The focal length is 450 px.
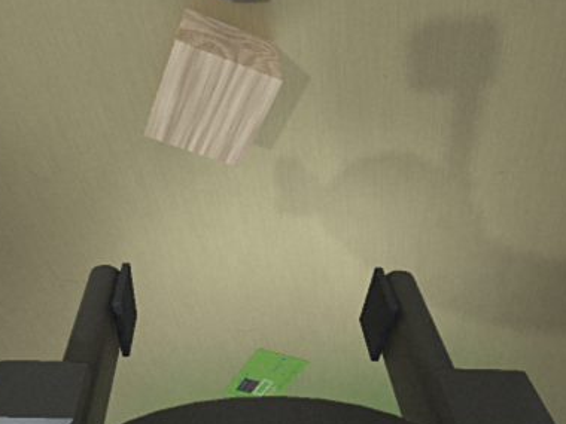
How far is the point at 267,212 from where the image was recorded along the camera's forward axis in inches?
13.00

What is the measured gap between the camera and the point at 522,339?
1.481ft

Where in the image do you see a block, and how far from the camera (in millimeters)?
(215,90), 209 millimeters

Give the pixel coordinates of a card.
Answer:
(265,374)

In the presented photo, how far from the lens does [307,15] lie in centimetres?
24.3

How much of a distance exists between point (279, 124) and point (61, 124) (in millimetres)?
139

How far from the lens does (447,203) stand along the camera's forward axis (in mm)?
339

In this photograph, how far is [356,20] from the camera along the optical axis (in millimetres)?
248

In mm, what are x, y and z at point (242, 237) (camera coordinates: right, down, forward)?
(-32, 19, 344)

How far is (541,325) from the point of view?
0.439m

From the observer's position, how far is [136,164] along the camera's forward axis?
0.293m

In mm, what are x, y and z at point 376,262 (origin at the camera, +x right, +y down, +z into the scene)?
(70, 38, 373)

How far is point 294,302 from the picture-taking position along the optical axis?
1.303ft

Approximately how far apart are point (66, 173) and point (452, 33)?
25.4 centimetres
